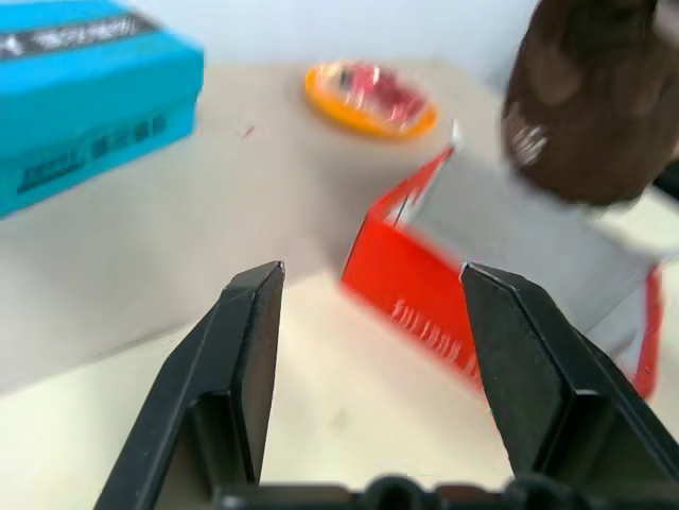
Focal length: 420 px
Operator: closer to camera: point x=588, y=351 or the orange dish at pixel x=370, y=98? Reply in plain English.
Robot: Going with point x=588, y=351.
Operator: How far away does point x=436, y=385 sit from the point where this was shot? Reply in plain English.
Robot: I'd estimate 28.5 cm.
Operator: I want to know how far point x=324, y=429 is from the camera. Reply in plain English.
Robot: Its depth is about 24.4 cm.
